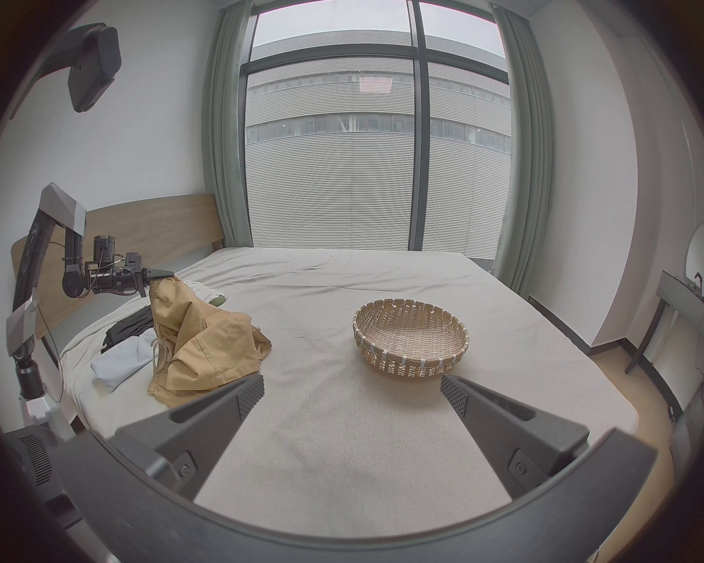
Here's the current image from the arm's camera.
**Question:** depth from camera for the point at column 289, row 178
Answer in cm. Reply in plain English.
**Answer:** From the lens, the point at column 289, row 178 is about 135.7 centimeters away.

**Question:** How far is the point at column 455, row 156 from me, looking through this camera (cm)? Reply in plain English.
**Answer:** The point at column 455, row 156 has a depth from the camera of 110.5 centimeters.

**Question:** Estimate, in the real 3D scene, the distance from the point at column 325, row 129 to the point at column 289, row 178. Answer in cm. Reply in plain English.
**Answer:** The vector from the point at column 325, row 129 to the point at column 289, row 178 has a length of 47.6 centimeters.

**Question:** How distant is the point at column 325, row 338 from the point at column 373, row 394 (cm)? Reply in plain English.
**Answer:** Straight-line distance, the point at column 373, row 394 to the point at column 325, row 338: 20.6 centimeters.

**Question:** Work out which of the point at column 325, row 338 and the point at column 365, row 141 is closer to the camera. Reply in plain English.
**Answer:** From the camera's viewpoint, the closer of the point at column 325, row 338 and the point at column 365, row 141 is the point at column 325, row 338.

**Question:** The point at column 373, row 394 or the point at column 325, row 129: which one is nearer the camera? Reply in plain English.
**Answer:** Of the point at column 373, row 394 and the point at column 325, row 129, the camera is closer to the point at column 373, row 394.

